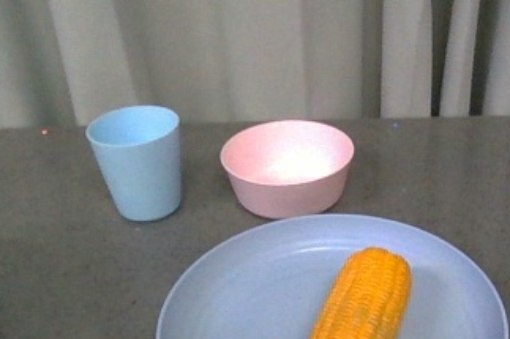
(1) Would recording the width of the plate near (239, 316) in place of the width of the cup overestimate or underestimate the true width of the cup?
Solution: overestimate
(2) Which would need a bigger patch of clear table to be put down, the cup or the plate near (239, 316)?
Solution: the plate
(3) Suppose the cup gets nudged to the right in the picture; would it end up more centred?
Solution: yes
